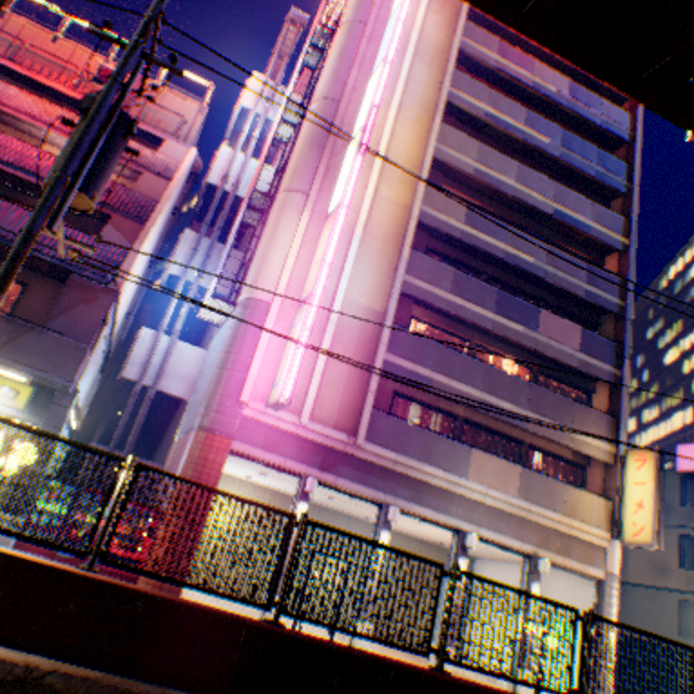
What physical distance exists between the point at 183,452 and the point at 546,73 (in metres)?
23.7

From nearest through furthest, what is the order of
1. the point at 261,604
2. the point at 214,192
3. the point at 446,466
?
the point at 261,604 < the point at 446,466 < the point at 214,192

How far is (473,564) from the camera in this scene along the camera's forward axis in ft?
92.2

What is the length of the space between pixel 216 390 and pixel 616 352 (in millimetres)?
16375

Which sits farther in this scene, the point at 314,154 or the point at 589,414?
the point at 589,414

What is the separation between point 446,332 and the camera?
76.1 ft

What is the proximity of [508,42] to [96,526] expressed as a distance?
29.9 meters

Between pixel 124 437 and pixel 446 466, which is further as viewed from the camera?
pixel 124 437

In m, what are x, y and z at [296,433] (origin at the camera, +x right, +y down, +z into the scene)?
(-1.62, 2.66, 18.29)

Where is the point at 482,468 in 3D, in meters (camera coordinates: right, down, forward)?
(4.58, 4.06, 20.53)

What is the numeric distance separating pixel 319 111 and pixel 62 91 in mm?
11196

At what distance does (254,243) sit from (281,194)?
6.95 ft

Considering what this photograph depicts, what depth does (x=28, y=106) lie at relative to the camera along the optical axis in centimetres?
2079

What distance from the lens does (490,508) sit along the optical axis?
20511mm

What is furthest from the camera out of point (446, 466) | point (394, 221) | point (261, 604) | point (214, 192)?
point (214, 192)

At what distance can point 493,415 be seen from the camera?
21263 millimetres

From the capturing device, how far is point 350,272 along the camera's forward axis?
67.1 ft

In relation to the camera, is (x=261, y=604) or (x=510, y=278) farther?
(x=510, y=278)

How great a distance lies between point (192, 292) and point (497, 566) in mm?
17631

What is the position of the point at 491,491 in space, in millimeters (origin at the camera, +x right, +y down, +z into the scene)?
(4843, 4818, 20453)

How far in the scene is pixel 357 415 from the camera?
63.3 ft

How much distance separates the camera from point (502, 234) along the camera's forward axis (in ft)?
77.3

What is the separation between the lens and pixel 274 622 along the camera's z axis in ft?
23.2
